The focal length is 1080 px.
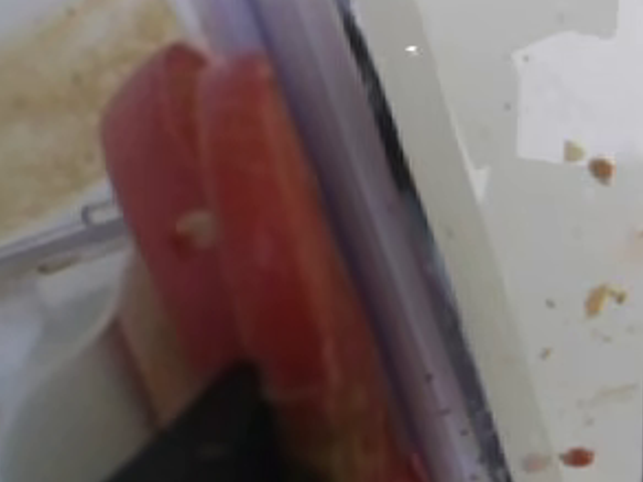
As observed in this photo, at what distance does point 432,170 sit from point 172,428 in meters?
0.07

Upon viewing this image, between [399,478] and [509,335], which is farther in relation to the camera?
[509,335]

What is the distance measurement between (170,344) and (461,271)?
6.1cm

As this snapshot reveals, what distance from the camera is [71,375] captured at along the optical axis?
121 mm

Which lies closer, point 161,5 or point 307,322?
point 307,322

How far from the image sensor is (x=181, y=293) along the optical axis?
0.12m

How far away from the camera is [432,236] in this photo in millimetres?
169

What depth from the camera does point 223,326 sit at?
4.86 inches

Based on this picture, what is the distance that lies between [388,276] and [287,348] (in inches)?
2.08

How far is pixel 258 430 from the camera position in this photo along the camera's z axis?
0.353ft

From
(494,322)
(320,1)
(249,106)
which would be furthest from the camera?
(494,322)

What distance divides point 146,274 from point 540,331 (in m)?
0.08

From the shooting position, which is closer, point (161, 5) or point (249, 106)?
point (249, 106)

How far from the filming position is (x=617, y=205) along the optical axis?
169 millimetres

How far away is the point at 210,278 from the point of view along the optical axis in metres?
0.12

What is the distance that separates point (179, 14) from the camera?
0.511 ft

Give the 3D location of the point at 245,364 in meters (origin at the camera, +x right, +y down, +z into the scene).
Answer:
(-0.008, 0.013, 0.118)

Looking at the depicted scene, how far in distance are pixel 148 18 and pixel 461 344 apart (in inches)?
2.81

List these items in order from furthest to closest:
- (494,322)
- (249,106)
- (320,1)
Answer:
(494,322), (320,1), (249,106)

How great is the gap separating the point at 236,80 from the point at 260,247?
0.02 meters

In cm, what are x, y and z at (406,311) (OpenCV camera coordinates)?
(1.4, 1.1, 17.5)

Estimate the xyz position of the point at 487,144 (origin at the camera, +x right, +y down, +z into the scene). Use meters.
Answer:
(0.025, -0.015, 0.163)

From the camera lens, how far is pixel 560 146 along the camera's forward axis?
16.4cm
